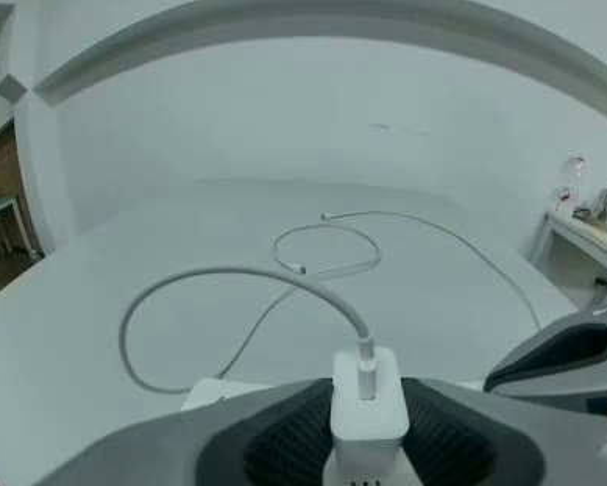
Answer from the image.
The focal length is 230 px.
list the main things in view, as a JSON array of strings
["white power adapter", "white cable", "gripper fingers", "white table", "clear plastic bottle", "side table", "white wall"]
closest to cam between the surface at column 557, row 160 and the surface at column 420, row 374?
surface at column 420, row 374
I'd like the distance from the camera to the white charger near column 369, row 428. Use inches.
2.7
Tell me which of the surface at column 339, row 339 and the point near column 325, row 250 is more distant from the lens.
point near column 325, row 250
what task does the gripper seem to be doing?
handling a charger and its cable
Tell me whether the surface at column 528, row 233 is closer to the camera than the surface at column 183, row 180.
yes
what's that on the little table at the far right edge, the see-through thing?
It looks like a clear plastic bottle.
